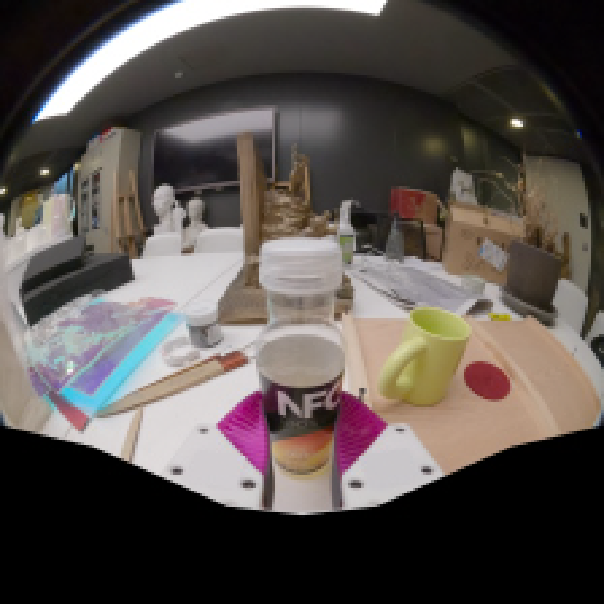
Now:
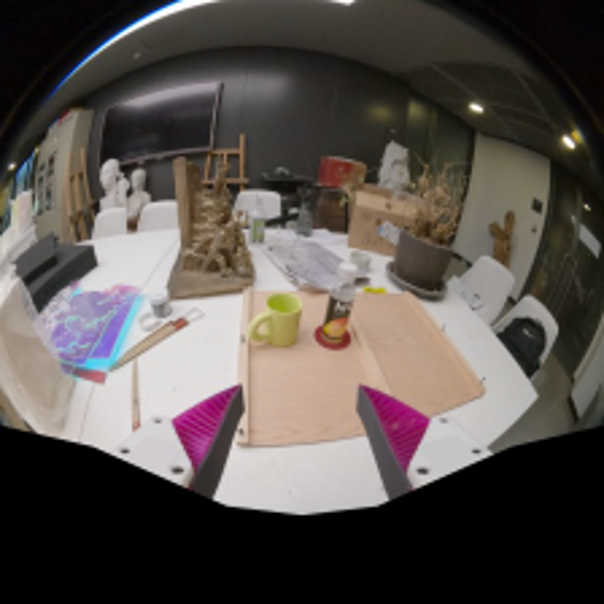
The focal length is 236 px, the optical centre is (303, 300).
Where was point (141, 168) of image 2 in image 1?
[198, 198]
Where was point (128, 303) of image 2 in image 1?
[152, 320]
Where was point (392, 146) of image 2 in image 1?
[457, 174]
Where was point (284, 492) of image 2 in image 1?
out of view
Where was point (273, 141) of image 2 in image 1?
[339, 173]
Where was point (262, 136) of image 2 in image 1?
[327, 168]
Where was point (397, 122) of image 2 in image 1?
[456, 149]
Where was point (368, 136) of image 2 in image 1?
[431, 165]
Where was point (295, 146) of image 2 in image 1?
[362, 179]
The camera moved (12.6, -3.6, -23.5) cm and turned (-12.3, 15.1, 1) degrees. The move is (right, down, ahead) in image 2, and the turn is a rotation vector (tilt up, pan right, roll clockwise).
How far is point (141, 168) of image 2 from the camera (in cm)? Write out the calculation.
Match in image 1: (198, 198)
Lens distortion: too large to triangulate
Depth by eye ≈ 181.6 cm
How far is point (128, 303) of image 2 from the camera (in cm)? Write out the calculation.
Match in image 1: (152, 320)
Lens distortion: too large to triangulate
Depth by eye ≈ 50.9 cm
